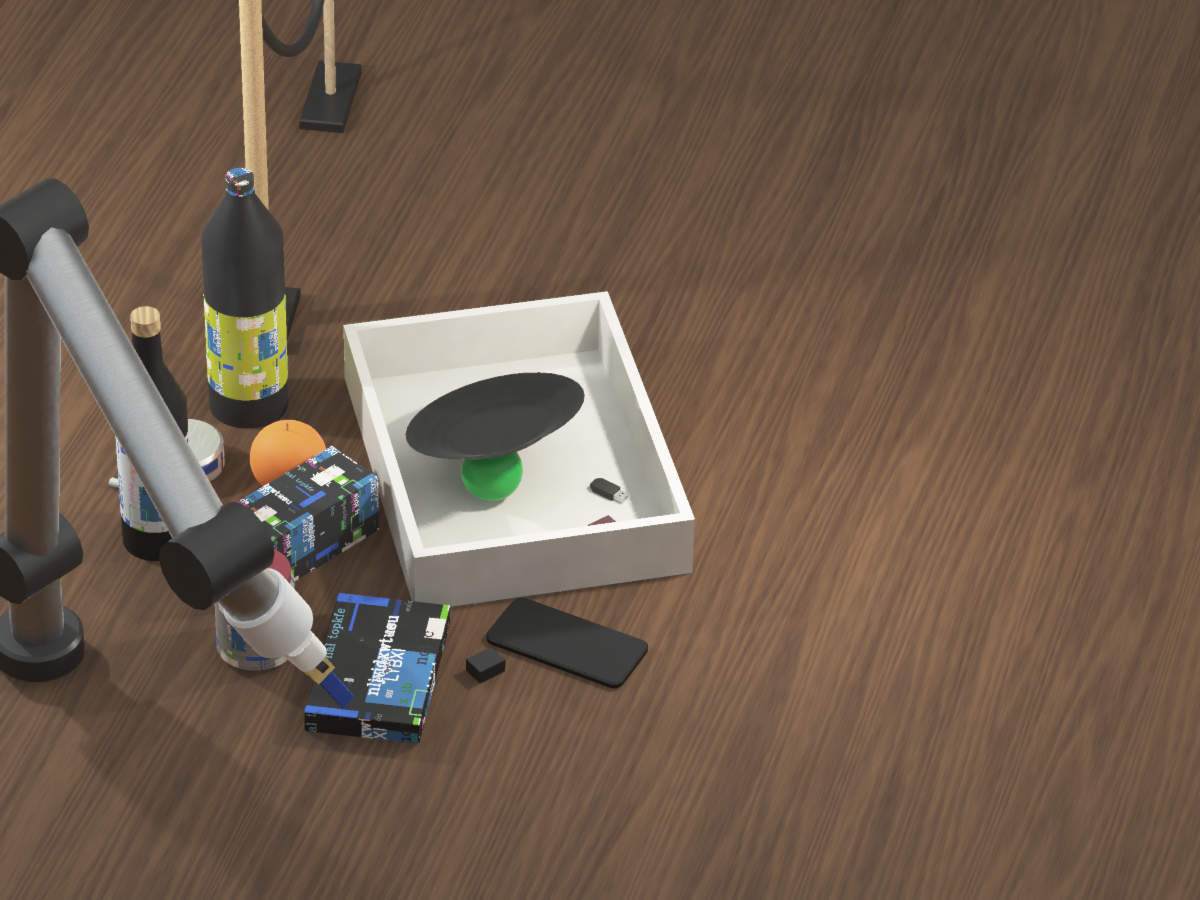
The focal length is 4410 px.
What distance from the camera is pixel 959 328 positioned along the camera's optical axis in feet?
16.47

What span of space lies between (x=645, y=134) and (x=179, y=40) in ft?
1.97

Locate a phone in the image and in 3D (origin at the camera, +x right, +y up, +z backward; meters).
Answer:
[567, 642], at (-0.034, -0.200, -4.586)

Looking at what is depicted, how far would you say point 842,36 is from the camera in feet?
17.94

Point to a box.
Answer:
(380,667)

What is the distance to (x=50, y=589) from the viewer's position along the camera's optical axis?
448.6 centimetres

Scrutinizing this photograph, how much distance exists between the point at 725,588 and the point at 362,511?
0.39 meters

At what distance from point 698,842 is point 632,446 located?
2.013 feet

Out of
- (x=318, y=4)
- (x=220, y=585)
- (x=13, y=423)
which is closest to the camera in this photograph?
(x=220, y=585)

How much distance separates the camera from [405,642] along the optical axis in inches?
179.23

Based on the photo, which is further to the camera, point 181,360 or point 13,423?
point 181,360

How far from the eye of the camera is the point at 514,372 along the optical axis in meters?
4.94

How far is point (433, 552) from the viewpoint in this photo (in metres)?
4.59

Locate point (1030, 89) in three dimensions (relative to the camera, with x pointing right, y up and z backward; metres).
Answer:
(0.525, 0.440, -5.387)

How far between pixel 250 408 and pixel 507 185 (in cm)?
53.5

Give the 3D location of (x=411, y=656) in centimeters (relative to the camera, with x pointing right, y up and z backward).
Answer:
(-19.4, -21.2, -453.6)

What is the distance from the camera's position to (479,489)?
15.523 feet

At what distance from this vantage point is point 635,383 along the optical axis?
4812 mm

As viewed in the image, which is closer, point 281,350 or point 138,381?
point 138,381
